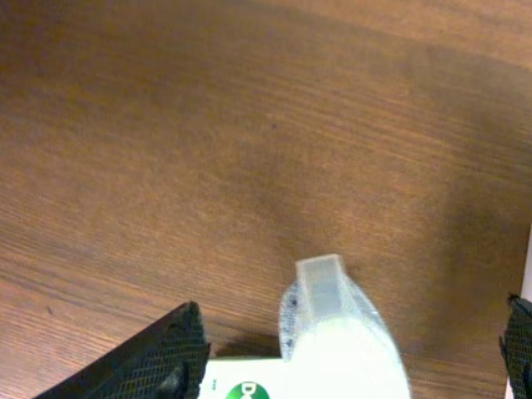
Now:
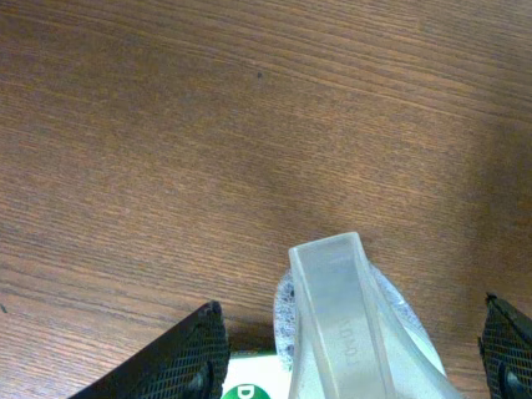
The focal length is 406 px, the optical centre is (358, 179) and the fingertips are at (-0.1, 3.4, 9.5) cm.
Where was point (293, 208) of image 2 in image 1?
[296, 238]
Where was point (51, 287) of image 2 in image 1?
[91, 294]
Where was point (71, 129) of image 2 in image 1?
[116, 162]
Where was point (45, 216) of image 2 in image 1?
[89, 234]
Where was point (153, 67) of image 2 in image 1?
[188, 116]
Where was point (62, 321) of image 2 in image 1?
[98, 324]
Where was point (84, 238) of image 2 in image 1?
[119, 255]
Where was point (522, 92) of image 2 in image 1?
[491, 151]
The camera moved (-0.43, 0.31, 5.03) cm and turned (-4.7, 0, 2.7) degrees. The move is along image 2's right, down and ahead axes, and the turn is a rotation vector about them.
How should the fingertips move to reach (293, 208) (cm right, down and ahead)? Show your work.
In image 1: (296, 238)
Lens distortion: small
Corrected for the turn = (296, 238) rotated by (4.7, 0, -2.7) degrees = (299, 207)
Parallax in x = 299 - 293 = 6 px, too small to triangulate
Depth ≈ 23.8 cm
Right of the camera = (x - centre x) × depth / focal length = (293 - 358) × 23.8 / 406 = -3.8 cm
Down from the camera = (y - centre y) × depth / focal length = (208 - 179) × 23.8 / 406 = 1.7 cm
Offset = (right, down, depth) - fingertips = (-3.8, 1.7, 23.8) - (-0.1, 3.4, 9.5) = (-3.7, -1.7, 14.3) cm
Between the fingers? no
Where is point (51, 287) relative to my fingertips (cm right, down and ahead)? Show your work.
In image 1: (91, 294)
Lens distortion: small
Corrected for the turn = (91, 294) rotated by (4.7, 0, -2.7) degrees = (101, 271)
Parallax in x = 101 - 51 = 50 px
Pixels from centre = 101 - 358 = -257 px
Depth = (focal length × move right - pixels from centre × move ahead) / parallax = (406 × (-0.43) - (-257) × 5.03) / 50 = (-174.58 - (-1292.71)) / 50 = 1118.13 / 50 = 22.4 cm
Right of the camera ≈ -17.2 cm
Down from the camera ≈ 6.0 cm
Offset = (right, down, depth) - fingertips = (-17.2, 6.0, 22.4) - (-0.1, 3.4, 9.5) = (-17.1, 2.6, 12.9) cm
Between the fingers? no
